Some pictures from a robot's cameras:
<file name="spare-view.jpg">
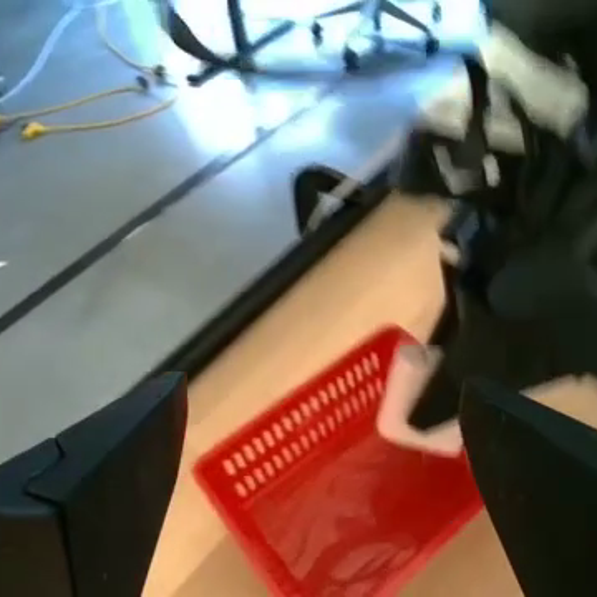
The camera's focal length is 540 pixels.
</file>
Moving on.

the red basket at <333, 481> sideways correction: 27 mm right
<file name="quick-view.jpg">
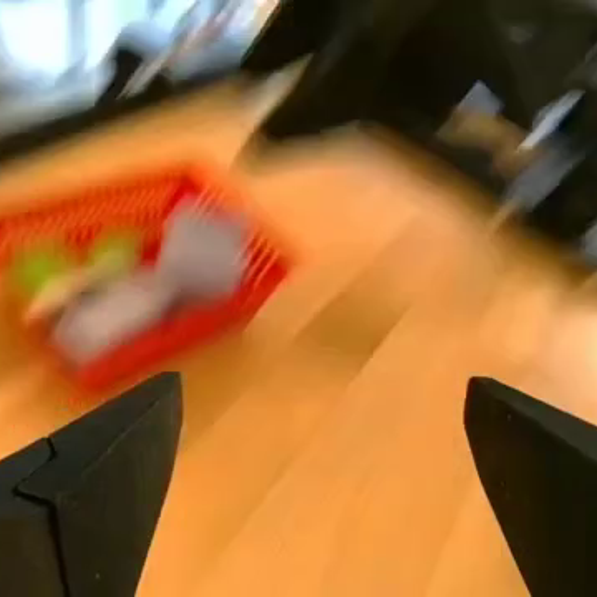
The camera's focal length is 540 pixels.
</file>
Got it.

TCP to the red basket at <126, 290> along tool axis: 173 mm
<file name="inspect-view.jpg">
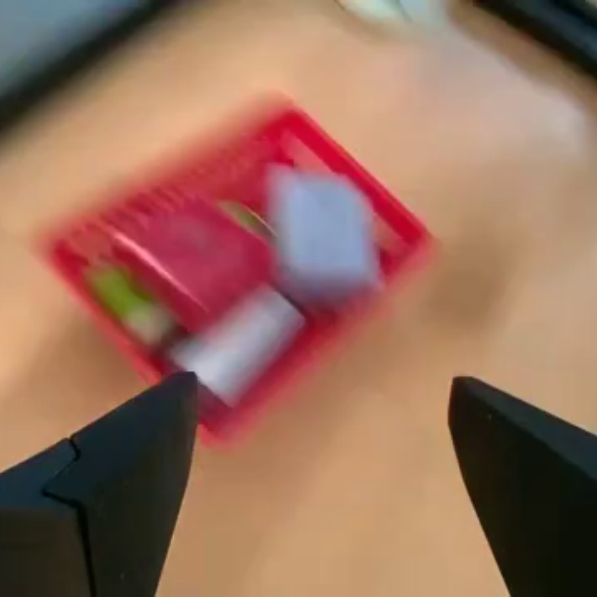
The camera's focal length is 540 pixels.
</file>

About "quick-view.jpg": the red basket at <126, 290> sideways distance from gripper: 88 mm left
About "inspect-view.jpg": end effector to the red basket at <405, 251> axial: 173 mm
